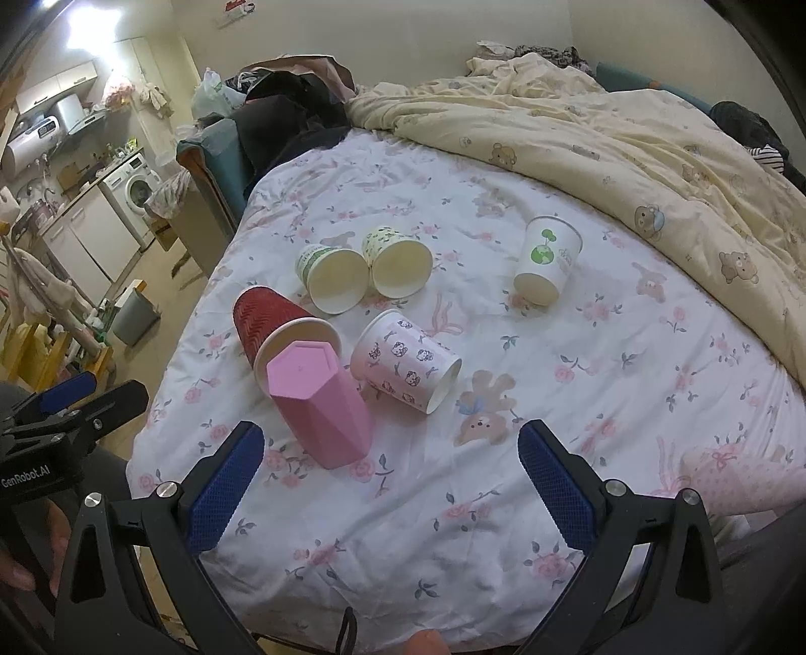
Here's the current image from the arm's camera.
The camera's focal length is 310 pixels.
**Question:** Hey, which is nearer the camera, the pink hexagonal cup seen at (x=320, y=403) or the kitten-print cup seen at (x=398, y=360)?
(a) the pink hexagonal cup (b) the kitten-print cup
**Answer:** (a) the pink hexagonal cup

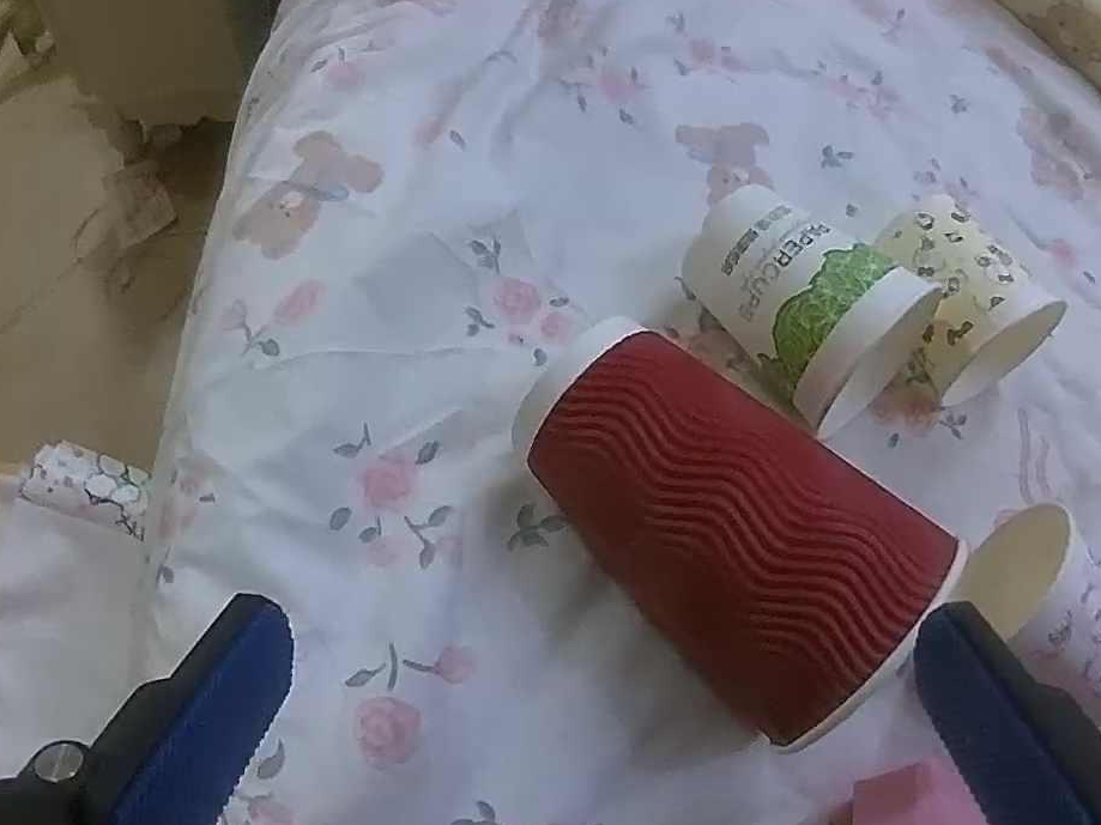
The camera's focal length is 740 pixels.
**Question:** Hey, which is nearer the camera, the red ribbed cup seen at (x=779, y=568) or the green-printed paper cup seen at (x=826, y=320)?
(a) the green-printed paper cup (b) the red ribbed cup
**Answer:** (b) the red ribbed cup

